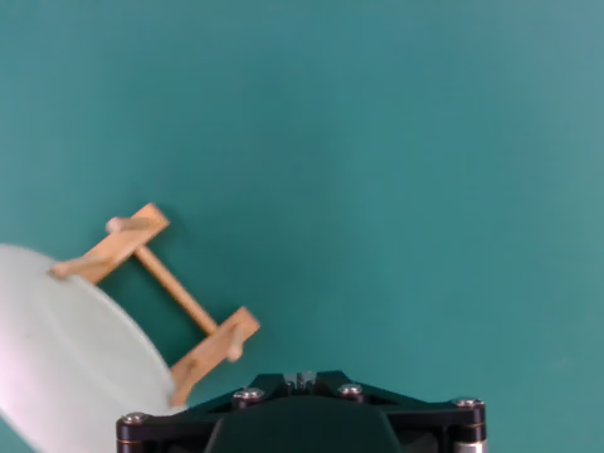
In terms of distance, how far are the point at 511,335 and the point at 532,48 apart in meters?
0.245

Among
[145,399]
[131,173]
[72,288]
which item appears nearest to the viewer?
[145,399]

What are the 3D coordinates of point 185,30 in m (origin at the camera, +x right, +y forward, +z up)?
(-0.095, 0.467, 0.159)

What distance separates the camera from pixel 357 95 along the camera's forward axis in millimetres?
476

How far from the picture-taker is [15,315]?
301 mm

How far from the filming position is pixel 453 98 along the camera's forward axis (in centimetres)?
48.2

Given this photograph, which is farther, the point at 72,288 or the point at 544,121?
the point at 544,121

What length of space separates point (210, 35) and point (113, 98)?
94mm

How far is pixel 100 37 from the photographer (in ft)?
1.519

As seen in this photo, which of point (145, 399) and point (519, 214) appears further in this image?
point (519, 214)

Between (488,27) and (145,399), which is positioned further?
(488,27)

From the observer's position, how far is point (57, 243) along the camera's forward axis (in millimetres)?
462

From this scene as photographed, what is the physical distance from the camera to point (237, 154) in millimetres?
470

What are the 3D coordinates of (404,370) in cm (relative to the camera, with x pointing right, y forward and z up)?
(8.7, 48.2, -12.3)

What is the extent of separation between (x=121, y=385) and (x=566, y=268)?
37.3 cm

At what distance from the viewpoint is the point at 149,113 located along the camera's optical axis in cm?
46.6

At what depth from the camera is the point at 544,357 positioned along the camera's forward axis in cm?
48.9

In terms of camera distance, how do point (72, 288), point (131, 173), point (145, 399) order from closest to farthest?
point (145, 399), point (72, 288), point (131, 173)

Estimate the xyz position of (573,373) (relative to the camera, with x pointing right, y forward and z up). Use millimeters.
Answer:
(235, 491, -127)

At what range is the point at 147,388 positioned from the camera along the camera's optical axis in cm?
35.8

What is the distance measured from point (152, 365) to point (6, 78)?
25.9 centimetres

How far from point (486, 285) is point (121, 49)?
360 mm

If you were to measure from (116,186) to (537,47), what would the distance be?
14.65 inches
